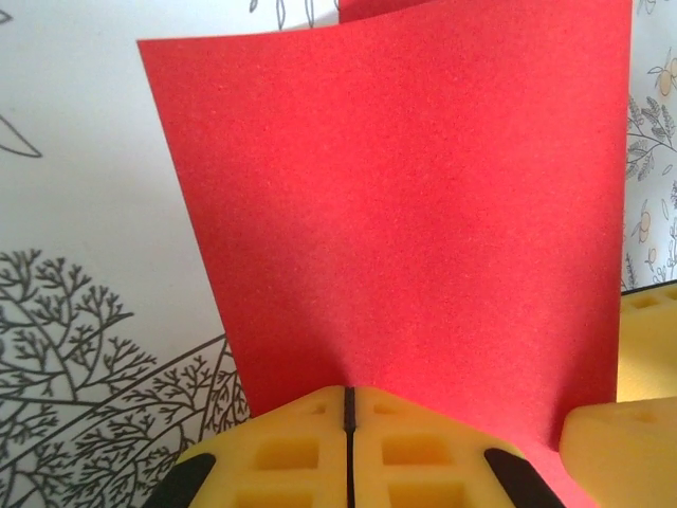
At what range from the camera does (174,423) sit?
0.247 ft

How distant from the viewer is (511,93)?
0.093 meters

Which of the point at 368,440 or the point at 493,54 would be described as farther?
the point at 493,54

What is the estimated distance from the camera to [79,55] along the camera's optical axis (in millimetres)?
61

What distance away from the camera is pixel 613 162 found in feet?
0.343

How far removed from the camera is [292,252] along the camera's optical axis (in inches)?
3.24

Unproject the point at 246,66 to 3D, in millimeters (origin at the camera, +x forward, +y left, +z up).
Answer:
(74, 17, 34)

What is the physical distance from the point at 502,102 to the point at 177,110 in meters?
0.070

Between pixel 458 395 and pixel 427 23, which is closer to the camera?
pixel 427 23

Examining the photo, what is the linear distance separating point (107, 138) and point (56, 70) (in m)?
0.011

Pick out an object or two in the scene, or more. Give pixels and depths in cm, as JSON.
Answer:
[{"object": "sheet", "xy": [402, 191], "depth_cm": 9.0}]

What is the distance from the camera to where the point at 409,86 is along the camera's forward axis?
3.40 inches

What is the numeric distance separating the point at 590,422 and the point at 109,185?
0.109m

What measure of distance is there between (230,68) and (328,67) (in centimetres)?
1.9

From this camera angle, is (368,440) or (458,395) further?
(458,395)

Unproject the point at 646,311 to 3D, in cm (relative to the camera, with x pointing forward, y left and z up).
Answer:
(13.0, -9.7, -1.8)

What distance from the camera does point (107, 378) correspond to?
6.8 cm

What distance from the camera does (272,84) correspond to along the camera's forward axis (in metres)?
0.076
